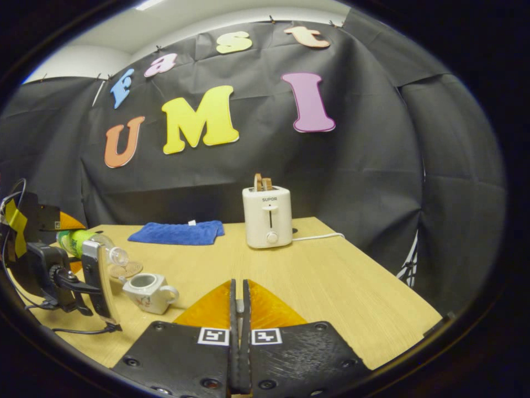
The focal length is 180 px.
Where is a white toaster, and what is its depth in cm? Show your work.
Location: (265, 203)
Opposite edges: (244, 218), (291, 215)
Size in the image = sqrt((291 - 244)^2 + (218 - 215)^2) = 47 px
Physical size: about 12.0 cm
Depth = focal length * physical size / size in the image = 180 * 12.0 / 47 = 46.0 cm
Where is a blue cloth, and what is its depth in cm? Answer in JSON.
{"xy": [167, 234], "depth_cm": 57.6}
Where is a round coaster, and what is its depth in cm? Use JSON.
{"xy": [128, 270], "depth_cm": 33.0}
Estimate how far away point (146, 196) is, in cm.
74.4
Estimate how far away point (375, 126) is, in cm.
45.7
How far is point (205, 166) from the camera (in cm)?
67.9
